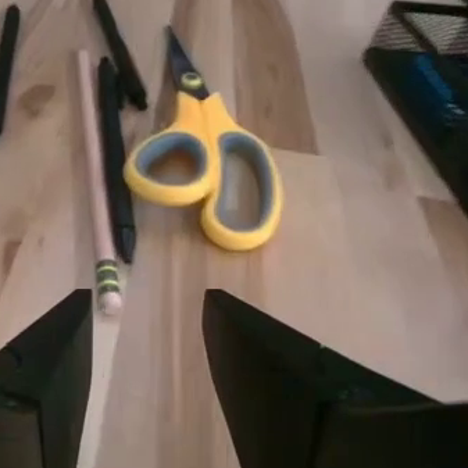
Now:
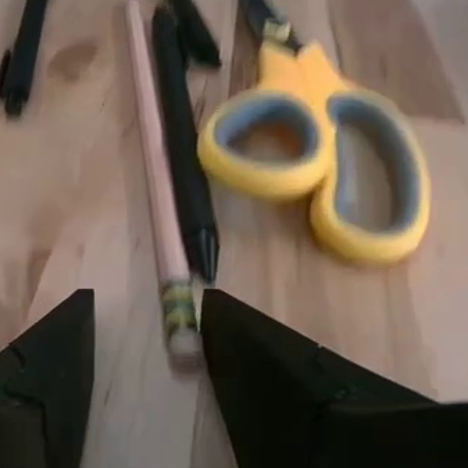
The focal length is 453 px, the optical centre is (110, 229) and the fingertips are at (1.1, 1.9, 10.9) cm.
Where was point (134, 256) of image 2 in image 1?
[78, 244]
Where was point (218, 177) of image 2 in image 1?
[136, 192]
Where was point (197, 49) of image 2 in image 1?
[130, 94]
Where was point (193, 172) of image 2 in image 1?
[121, 186]
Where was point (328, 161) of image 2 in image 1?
[213, 182]
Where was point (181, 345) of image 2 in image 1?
[107, 299]
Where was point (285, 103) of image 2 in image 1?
[187, 141]
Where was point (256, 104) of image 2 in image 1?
[166, 142]
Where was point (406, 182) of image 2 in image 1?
[266, 195]
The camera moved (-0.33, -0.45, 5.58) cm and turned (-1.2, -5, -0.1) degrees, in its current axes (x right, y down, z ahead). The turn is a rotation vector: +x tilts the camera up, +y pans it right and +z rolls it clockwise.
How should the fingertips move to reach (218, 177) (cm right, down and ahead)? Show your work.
In image 1: (136, 192)
Lens distortion: small
Without the rotation = (136, 192) rotated by (1.2, 5, 0.1) degrees = (176, 182)
Shift in x = 176 − 218 = -42 px
Pixels from centre = 176 − 110 = 66 px
Depth = (focal length × move right − pixels from centre × move ahead) / shift = (453 × (-0.33) − 66 × 5.58) / (-42) = (-149.49 − 368.28) / (-42) = -517.77 / (-42) = 12.3 cm
Right of the camera = (x − centre x) × depth / focal length = (218 − 110) × 12.3 / 453 = 2.9 cm
Down from the camera = (y − centre y) × depth / focal length = (177 − 229) × 12.3 / 453 = -1.4 cm
From the fingertips = (right, down, depth) − fingertips = (2.9, -1.4, 12.3) − (1.1, 1.9, 10.9) = (1.8, -3.3, 1.4) cm
Is that point where the fingertips would close? no
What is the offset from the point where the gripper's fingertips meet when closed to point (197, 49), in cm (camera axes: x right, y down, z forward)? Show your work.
In image 1: (130, 94)
Lens distortion: small
Without the rotation = (130, 94) rotated by (1.2, 5, 0.1) degrees = (170, 83)
Shift in y = 83 − 49 = 34 px
Pixels from centre = 83 − 229 = -146 px
Depth = (focal length × move down − pixels from centre × move ahead) / shift = (453 × (-0.45) − (-146) × 5.58) / 34 = (-203.85 − (-814.68)) / 34 = 610.83 / 34 = 18.0 cm
Right of the camera = (x − centre x) × depth / focal length = (197 − 110) × 18.0 / 453 = 3.5 cm
Down from the camera = (y − centre y) × depth / focal length = (49 − 229) × 18.0 / 453 = -7.2 cm
From the fingertips = (right, down, depth) − fingertips = (3.5, -7.2, 18.0) − (1.1, 1.9, 10.9) = (2.4, -9.1, 7.1) cm
Is that point where the fingertips would close? no
